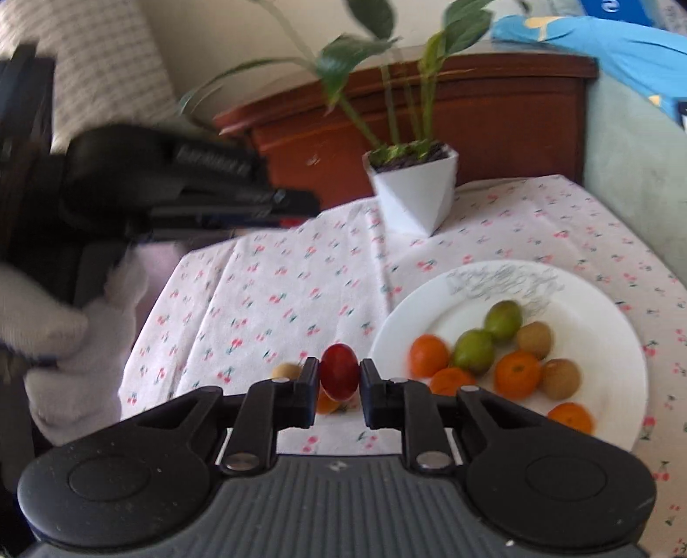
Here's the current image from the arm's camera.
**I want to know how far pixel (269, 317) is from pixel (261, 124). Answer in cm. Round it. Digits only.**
23

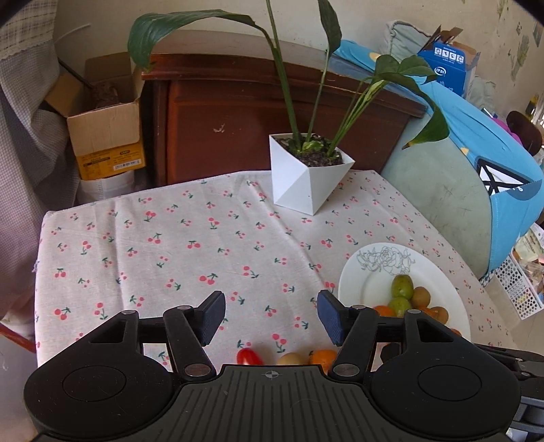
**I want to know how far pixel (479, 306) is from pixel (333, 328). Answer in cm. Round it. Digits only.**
36

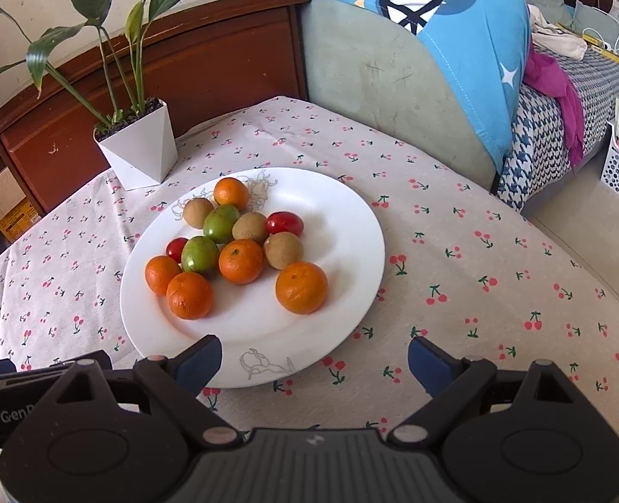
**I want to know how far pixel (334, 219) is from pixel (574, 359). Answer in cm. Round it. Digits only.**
21

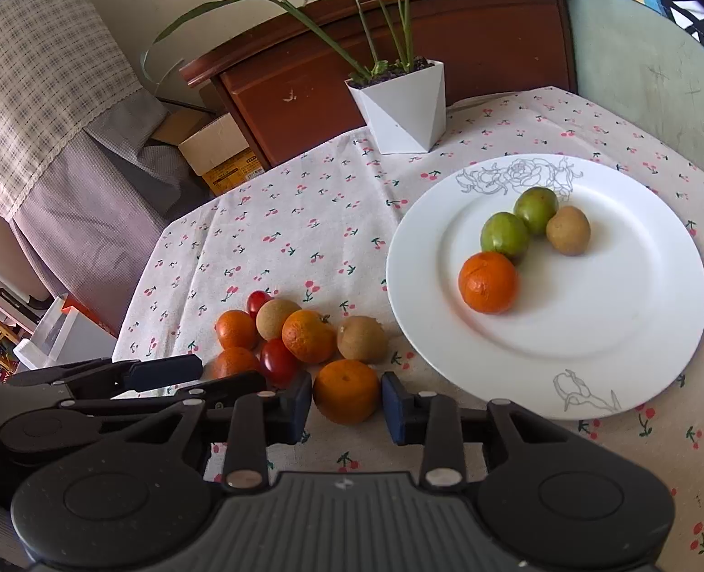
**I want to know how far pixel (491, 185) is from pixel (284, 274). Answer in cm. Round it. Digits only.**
17

